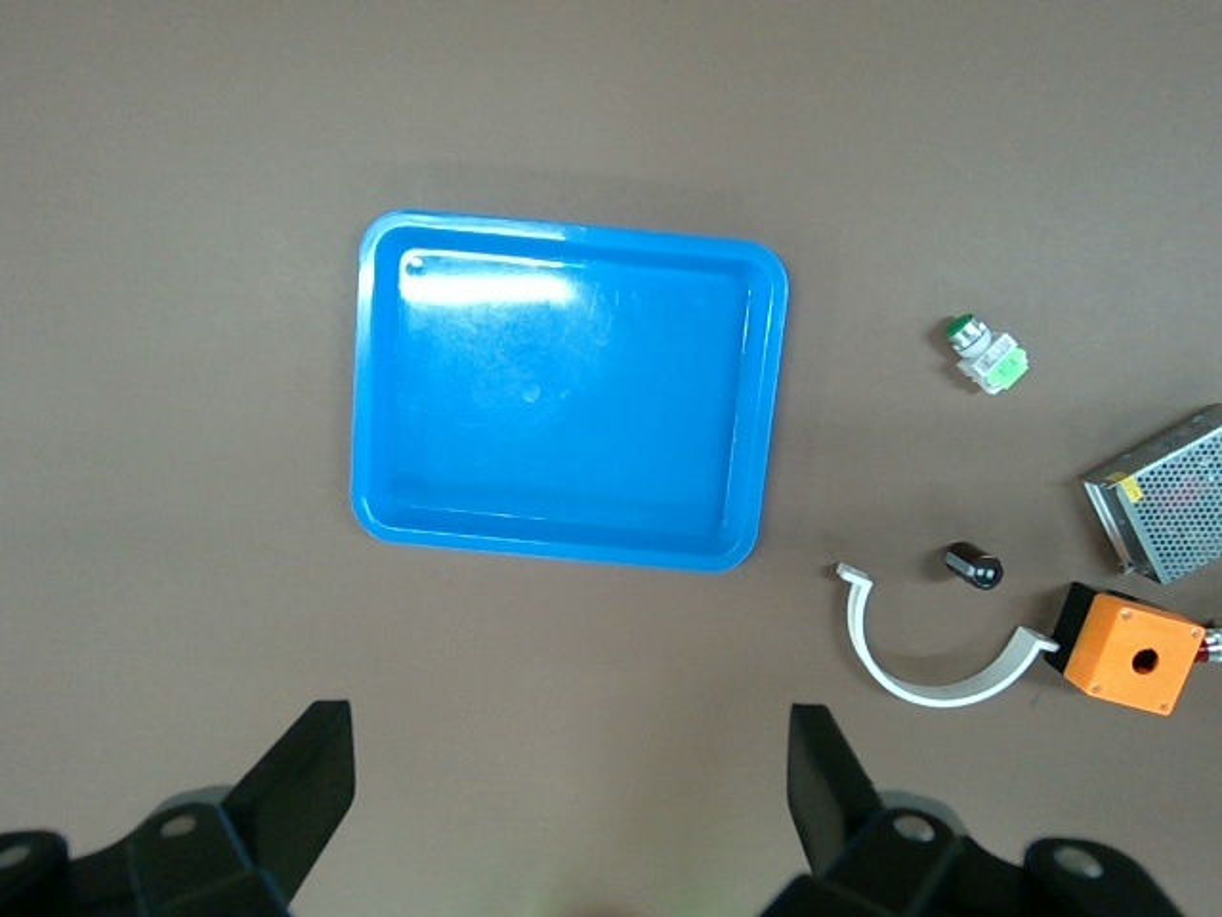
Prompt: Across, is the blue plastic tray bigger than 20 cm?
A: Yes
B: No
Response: A

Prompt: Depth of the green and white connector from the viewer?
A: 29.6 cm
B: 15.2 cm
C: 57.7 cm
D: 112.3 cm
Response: C

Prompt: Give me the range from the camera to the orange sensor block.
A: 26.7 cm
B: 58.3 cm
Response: B

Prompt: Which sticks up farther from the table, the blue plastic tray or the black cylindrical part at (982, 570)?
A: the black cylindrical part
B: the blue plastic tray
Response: A

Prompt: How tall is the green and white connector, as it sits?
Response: 3.0 cm

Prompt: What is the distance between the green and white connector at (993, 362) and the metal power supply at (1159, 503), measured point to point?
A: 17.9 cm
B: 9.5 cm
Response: A

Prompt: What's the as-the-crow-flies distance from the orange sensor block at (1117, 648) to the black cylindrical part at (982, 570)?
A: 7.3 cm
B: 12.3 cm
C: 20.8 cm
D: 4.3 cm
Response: B

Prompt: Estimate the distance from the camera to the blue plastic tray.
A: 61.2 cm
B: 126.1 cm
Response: A

